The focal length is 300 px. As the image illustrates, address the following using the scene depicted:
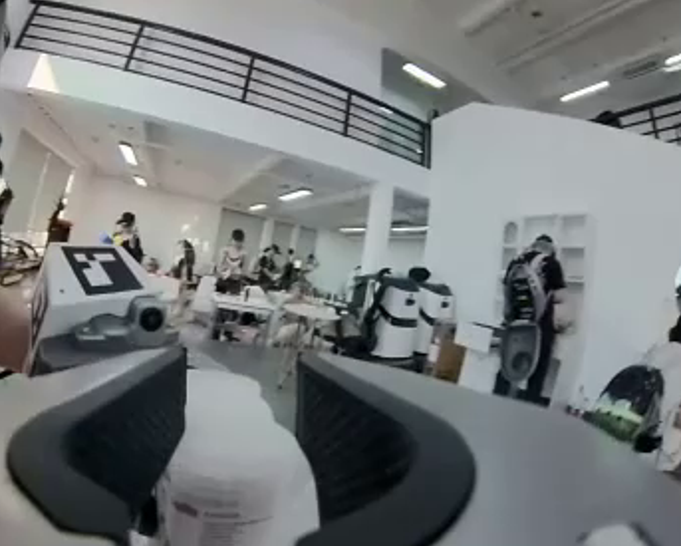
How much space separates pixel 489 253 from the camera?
136.99 inches

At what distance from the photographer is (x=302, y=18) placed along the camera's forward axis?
11.291ft

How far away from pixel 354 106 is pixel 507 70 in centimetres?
461.4

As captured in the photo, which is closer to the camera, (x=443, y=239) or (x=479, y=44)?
(x=443, y=239)

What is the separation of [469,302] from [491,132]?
2057 millimetres

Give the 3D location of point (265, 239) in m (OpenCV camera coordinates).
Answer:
(-1.882, -0.831, 7.483)

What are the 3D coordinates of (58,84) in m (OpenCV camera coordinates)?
(-2.838, -1.903, 1.786)

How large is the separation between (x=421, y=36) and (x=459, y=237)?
374.5 centimetres

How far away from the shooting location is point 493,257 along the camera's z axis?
342.6cm

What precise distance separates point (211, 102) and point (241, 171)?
1.889 meters

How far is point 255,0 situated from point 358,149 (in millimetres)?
2632

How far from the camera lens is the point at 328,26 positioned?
3675 millimetres

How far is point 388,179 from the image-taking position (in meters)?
4.063

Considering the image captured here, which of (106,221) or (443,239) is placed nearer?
(443,239)

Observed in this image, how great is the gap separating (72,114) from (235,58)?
102.29 inches

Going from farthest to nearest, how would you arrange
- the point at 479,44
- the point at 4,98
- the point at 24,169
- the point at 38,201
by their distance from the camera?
the point at 479,44
the point at 38,201
the point at 24,169
the point at 4,98

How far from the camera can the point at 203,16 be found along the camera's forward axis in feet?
8.797

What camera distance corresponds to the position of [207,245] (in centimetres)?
685.9

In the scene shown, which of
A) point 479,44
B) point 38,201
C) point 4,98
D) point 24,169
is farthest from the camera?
point 479,44

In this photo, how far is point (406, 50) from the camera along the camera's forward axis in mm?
4443

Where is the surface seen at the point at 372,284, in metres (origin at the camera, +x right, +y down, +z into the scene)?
(0.334, 0.127, 3.299)

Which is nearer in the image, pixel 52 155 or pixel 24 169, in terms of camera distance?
pixel 24 169

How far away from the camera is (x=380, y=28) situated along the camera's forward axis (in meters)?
4.136
